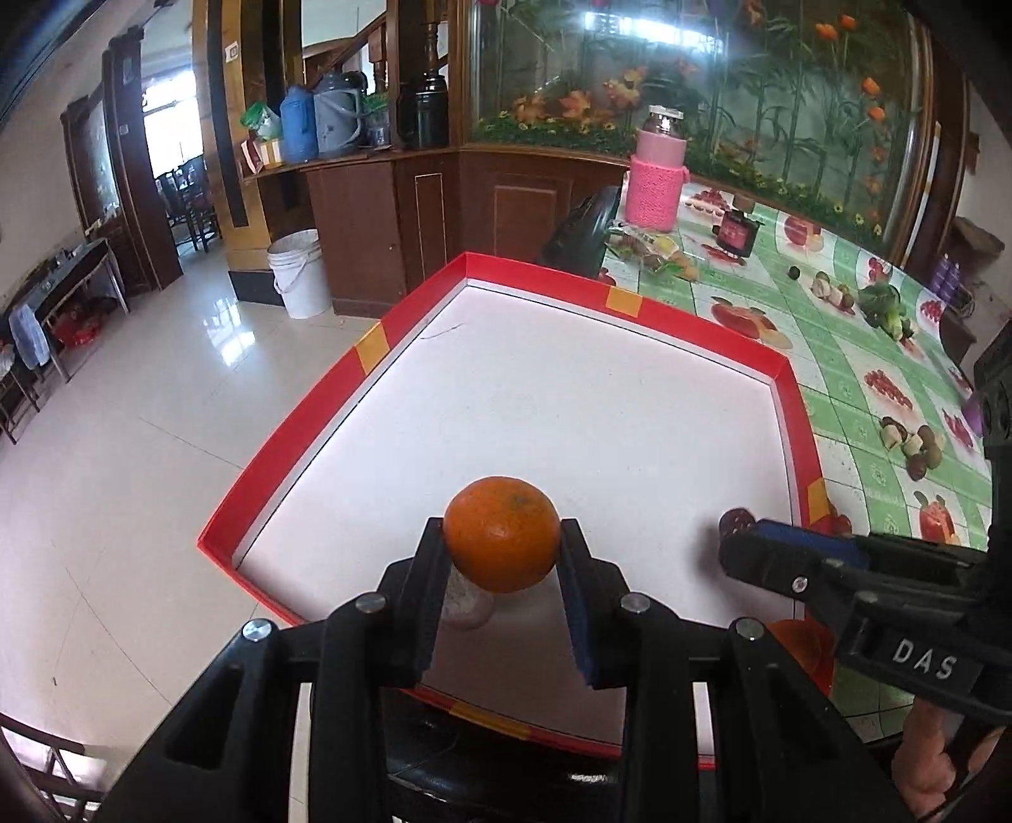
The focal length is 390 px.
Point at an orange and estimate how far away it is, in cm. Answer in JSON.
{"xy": [501, 534], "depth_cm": 9.8}
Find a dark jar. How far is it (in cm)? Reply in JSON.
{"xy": [737, 232], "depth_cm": 42.6}
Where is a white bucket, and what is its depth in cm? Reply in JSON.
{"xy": [301, 273], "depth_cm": 148.3}
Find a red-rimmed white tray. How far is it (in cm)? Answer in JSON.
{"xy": [304, 437], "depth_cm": 16.6}
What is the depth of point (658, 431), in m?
0.20
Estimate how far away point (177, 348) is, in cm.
153.5
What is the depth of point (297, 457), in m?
0.16
